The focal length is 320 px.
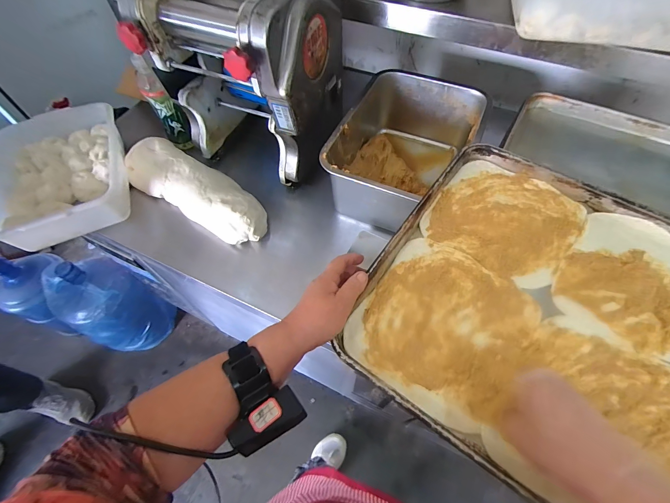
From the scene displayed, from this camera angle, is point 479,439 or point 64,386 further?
point 64,386

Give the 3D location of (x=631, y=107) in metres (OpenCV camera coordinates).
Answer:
(0.721, -0.350, 0.777)

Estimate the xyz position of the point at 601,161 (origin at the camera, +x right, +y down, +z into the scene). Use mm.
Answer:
(452, -153, 543)

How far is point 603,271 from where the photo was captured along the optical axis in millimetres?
405

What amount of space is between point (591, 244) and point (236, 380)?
473mm

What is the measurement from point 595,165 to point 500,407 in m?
0.477

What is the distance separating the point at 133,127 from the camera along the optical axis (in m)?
0.948

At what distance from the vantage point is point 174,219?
775 millimetres

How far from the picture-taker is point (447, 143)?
0.806 m

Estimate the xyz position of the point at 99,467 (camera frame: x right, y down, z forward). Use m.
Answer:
(-0.183, 0.168, 0.248)

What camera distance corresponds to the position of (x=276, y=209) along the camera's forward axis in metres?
0.748

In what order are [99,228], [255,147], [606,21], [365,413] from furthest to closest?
[365,413], [255,147], [99,228], [606,21]

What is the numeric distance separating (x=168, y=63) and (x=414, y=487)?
1.435 meters

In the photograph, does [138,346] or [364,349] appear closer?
[364,349]

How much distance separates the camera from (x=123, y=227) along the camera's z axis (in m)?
0.716

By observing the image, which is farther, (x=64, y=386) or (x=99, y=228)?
(x=64, y=386)

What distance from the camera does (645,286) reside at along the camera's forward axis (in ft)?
1.277

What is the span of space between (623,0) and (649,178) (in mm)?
278

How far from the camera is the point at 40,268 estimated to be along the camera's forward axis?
1.054m

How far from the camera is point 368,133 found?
2.730 ft

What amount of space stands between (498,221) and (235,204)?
0.481 metres

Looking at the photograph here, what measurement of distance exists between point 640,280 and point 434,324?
26.2 cm

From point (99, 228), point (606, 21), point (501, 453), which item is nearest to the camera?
point (501, 453)
